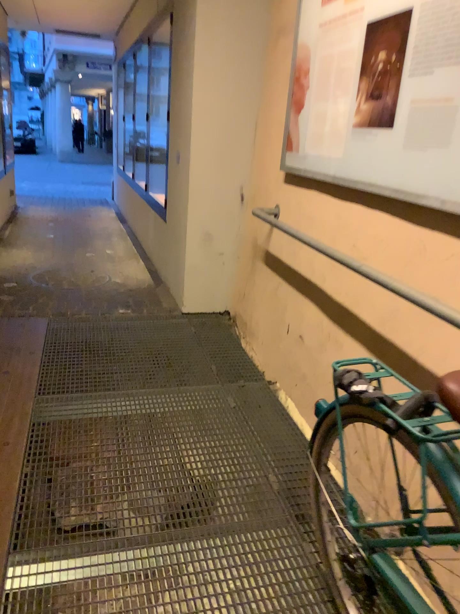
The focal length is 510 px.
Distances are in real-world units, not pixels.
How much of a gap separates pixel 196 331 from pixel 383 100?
201 centimetres

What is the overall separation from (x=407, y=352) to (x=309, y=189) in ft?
3.68

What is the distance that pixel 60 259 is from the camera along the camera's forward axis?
4.68 metres

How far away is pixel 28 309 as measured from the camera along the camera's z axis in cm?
362

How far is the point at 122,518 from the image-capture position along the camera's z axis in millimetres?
1759

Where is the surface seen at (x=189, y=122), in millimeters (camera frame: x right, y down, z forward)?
(-261, -1165, 3324)

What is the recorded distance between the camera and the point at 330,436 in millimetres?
1396

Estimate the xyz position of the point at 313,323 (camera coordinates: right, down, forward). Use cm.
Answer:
(41, 11, 247)

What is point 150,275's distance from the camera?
4.48 m

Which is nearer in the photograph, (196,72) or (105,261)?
(196,72)

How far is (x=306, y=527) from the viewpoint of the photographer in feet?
5.57

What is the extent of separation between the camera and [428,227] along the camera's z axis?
1.67m

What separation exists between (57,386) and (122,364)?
40 cm

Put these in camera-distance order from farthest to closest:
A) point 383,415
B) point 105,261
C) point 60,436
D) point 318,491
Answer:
point 105,261
point 60,436
point 318,491
point 383,415

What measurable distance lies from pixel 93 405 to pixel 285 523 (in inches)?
43.6

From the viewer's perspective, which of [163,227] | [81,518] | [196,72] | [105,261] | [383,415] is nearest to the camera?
[383,415]

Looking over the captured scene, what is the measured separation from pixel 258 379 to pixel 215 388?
0.97ft

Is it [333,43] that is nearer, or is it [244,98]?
[333,43]

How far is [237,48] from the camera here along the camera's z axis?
3244mm

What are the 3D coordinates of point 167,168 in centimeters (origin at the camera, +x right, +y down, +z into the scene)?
(-50, -108, 414)

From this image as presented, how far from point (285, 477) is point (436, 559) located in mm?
617

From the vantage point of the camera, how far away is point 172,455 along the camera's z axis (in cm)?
211

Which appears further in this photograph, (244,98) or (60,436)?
(244,98)
